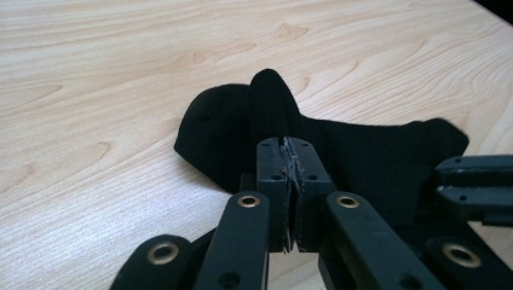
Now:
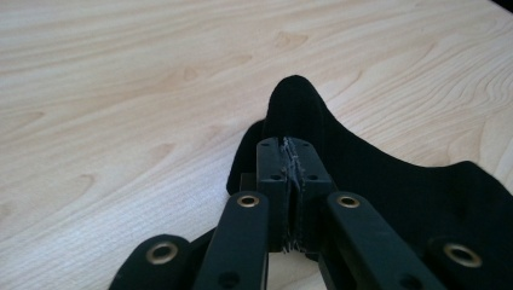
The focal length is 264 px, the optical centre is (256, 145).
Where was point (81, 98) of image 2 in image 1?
[97, 74]
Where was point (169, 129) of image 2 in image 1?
[180, 105]
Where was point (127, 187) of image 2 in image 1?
[142, 154]
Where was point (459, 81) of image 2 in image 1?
[447, 75]
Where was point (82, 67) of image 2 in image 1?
[97, 46]
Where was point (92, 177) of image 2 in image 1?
[109, 144]
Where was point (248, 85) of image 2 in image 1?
[253, 69]
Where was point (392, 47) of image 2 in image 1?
[387, 42]
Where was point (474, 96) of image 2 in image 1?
[461, 88]
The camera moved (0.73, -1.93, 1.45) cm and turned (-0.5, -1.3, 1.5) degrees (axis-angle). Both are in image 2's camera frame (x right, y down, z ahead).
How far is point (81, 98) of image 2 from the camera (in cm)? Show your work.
In image 1: (97, 74)
Lens distortion: small
Without the rotation = (97, 74) rotated by (0.5, 1.3, -1.5) degrees = (103, 77)
Disparity in x = 103 - 81 = 22 px
Pixels from centre = 103 - 256 = -153 px
Depth = (focal length · move right - pixels from centre · move ahead) / disparity = (264 · 0.73 - (-153) · 1.45) / 22 = (192.72 - (-221.85)) / 22 = 414.57 / 22 = 18.8 cm
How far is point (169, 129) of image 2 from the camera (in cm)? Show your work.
In image 1: (180, 105)
Lens distortion: small
Without the rotation = (180, 105) rotated by (0.5, 1.3, -1.5) degrees = (185, 105)
Disparity in y = 105 - 129 = -24 px
Pixels from centre = 105 - 145 = -40 px
Depth = (focal length · move down - pixels from centre · move ahead) / disparity = (264 · (-1.93) - (-40) · 1.45) / (-24) = (-509.52 - (-58)) / (-24) = -451.52 / (-24) = 18.8 cm
